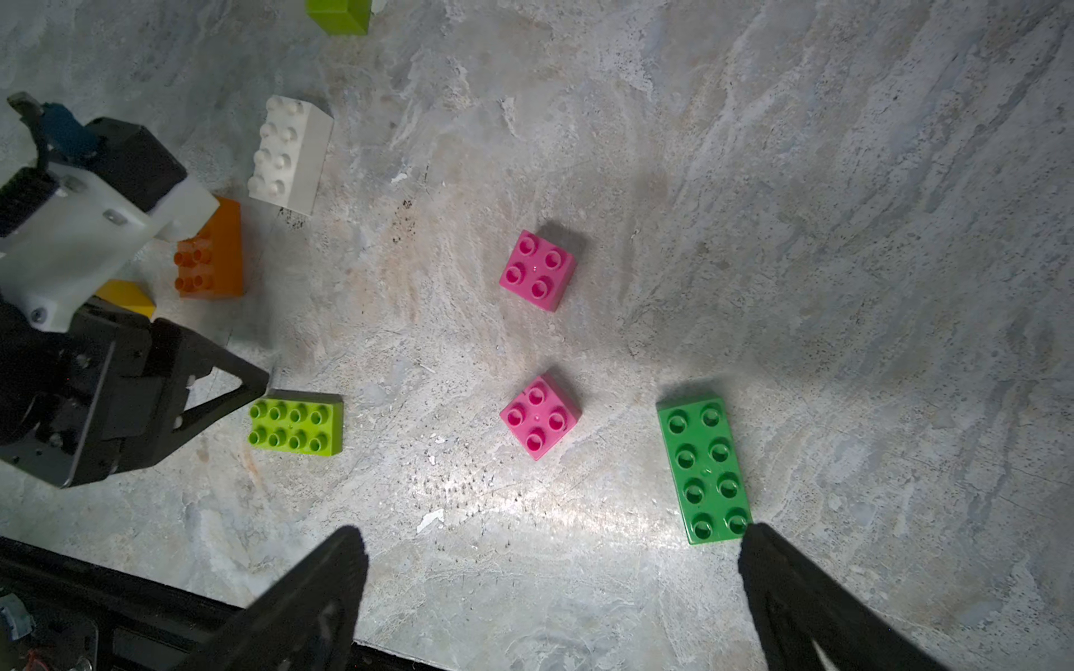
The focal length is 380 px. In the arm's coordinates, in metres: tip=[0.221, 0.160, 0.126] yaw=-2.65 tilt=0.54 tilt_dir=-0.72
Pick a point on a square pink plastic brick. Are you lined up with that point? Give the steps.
Square pink plastic brick: at (540, 416)
Where the gripper would land: (592, 435)
Error right in the picture: about -0.026 m
Error up in the picture: about 0.013 m
Picture right, in the arm's axes = (cos(yaw), sin(yaw)) = (cos(-2.65), sin(-2.65)) = (-0.882, -0.472)
Picture up, in the arm's axes = (-sin(yaw), cos(yaw)) = (0.472, -0.882)
Move = error right * picture right + error up * picture up = -0.026 * (-0.882, -0.472) + 0.013 * (0.472, -0.882) = (0.029, 0.001) m
Goal = tip + move = (0.221, 0.160) + (0.029, 0.001) = (0.250, 0.161) m
Distance to move = sqrt(0.029^2 + 0.001^2) = 0.029 m
Lined up (within 0.02 m)? 0.029 >= 0.02, so no
